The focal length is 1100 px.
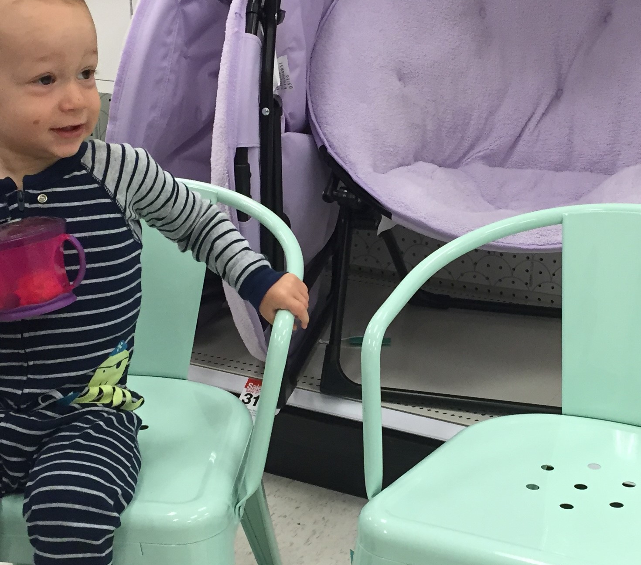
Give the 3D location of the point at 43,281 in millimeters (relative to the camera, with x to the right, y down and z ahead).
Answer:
(-276, -1, 1089)

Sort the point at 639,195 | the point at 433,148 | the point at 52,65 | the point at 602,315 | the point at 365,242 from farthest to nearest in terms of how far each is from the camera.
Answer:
1. the point at 365,242
2. the point at 433,148
3. the point at 639,195
4. the point at 602,315
5. the point at 52,65

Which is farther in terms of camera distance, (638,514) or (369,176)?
(369,176)

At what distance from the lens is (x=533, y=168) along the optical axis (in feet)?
6.84

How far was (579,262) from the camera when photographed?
1320 millimetres

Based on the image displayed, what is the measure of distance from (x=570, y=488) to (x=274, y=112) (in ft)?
2.79

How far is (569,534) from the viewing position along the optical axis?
1.08m

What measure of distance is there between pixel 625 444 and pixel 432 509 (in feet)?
0.96

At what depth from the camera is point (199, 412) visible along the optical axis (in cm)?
133

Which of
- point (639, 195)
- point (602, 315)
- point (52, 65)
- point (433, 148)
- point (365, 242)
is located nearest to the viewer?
point (52, 65)

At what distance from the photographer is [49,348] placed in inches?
46.3

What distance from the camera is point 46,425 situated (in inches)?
45.8

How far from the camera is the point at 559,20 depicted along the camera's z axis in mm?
2080

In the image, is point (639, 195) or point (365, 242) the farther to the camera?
point (365, 242)

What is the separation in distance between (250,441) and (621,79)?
1114 mm

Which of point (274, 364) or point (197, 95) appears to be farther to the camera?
point (197, 95)

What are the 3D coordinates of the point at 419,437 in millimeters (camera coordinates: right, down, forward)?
(165, 260, 1853)

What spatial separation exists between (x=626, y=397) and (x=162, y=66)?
36.9 inches

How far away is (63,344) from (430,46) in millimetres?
1136

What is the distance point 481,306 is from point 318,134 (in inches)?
25.8

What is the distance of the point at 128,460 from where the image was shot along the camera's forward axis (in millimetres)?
1151

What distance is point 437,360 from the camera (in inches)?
84.0

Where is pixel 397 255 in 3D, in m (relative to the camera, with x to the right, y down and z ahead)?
(0.16, -0.06, 2.35)
